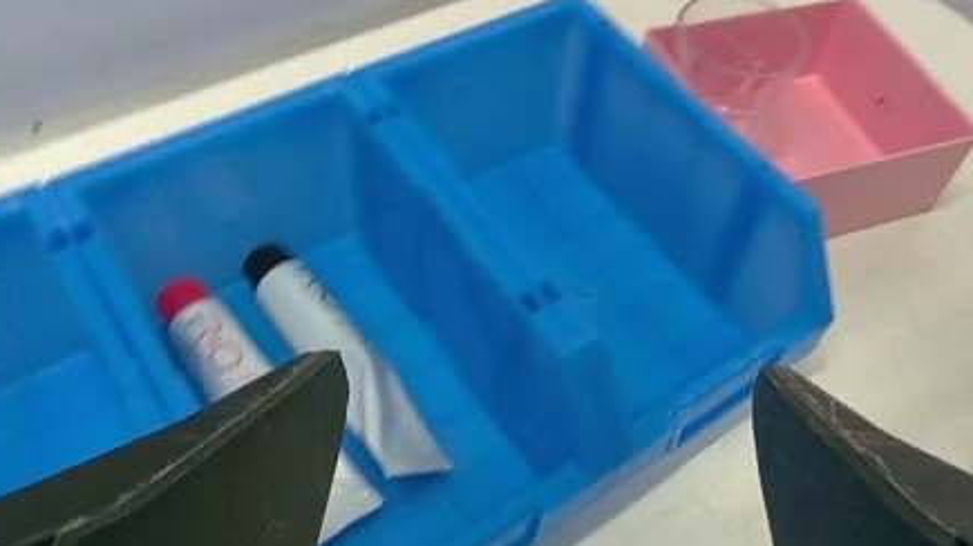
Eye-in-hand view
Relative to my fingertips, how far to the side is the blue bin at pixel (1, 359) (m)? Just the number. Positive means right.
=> -0.28
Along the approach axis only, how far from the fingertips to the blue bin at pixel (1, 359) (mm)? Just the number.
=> 151
